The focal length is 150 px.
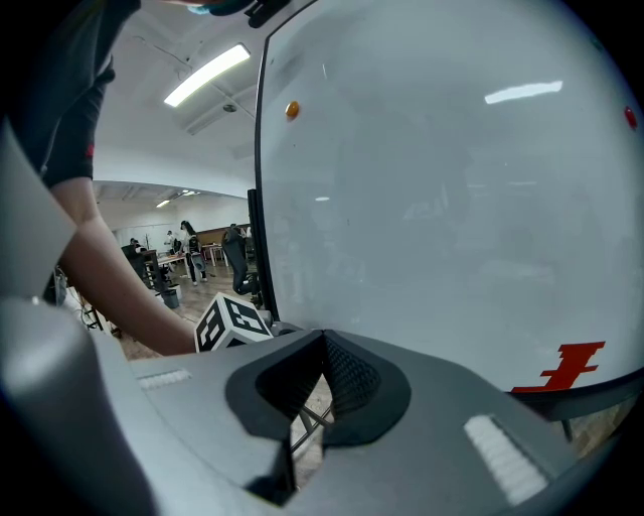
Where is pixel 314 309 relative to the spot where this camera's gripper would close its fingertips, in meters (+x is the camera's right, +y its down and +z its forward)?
(-0.012, 0.049, 0.162)

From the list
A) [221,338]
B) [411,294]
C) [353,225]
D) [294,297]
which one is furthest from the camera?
[294,297]

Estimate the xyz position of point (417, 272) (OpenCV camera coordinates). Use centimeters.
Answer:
(10.4, 2.1, 15.6)

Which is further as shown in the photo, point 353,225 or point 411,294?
point 353,225

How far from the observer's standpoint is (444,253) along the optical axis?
5.32 inches

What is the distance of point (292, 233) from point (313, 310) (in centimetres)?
14.6

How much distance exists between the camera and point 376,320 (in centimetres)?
19.7

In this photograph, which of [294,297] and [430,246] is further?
[294,297]

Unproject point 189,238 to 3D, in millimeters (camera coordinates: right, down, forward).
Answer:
(-3116, -361, 2837)

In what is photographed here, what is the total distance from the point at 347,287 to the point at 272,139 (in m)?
0.312

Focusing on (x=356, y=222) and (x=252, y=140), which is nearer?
(x=356, y=222)

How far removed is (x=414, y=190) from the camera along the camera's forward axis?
14.2 cm

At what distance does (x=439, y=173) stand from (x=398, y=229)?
7.3cm

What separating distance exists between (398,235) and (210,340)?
233mm

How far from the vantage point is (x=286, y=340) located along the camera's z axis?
8.5cm

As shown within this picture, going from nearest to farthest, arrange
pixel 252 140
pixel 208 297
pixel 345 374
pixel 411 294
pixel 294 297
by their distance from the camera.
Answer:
pixel 345 374 → pixel 411 294 → pixel 294 297 → pixel 208 297 → pixel 252 140

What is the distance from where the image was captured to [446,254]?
0.134 metres

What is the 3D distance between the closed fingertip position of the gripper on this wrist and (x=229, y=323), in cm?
8.8

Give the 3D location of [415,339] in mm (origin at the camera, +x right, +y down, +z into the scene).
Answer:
(117, 111, 166)

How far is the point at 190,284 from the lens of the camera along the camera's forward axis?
2815 mm

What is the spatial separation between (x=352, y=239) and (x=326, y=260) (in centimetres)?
5.6

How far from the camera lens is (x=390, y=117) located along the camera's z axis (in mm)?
134

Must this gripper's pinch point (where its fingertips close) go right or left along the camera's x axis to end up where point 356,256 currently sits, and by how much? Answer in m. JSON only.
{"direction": "right", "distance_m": 0.049}

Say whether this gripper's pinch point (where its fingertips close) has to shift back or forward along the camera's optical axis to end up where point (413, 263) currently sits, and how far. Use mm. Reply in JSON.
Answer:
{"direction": "forward", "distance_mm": 51}

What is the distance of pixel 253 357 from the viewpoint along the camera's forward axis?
0.207 feet

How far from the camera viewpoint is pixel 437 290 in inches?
5.69
